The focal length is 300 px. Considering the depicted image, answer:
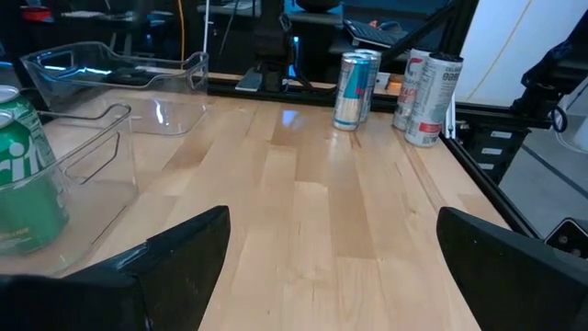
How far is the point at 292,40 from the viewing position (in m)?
0.626

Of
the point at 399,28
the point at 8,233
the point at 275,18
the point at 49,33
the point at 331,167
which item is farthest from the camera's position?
the point at 49,33

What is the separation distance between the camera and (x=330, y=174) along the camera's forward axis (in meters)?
0.451

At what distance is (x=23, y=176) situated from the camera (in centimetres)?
25.0

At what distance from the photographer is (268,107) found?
0.654m

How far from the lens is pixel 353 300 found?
27.5 cm

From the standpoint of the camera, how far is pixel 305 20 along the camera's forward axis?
1028mm

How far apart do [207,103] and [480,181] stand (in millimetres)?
538

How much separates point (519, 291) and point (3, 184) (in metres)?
0.334

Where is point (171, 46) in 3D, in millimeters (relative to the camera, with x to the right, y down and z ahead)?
(-1069, -1049, 2522)

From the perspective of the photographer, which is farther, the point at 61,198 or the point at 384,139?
the point at 384,139

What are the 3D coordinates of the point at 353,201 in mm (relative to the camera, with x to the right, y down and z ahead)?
(76, 43, 398)

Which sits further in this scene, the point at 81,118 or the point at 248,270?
the point at 81,118

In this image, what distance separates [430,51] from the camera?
572 millimetres

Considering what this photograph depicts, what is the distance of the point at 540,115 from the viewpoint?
0.679 meters

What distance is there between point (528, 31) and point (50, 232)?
2592mm

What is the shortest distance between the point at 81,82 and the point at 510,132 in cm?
90.0

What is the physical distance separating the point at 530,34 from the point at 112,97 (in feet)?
8.080

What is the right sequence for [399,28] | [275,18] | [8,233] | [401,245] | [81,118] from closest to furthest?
[8,233], [401,245], [81,118], [275,18], [399,28]

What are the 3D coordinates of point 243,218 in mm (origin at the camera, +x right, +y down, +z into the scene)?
(-64, 58, 354)

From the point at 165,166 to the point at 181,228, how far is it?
1.242ft

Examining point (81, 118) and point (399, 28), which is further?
point (399, 28)

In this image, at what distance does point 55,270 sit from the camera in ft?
0.894
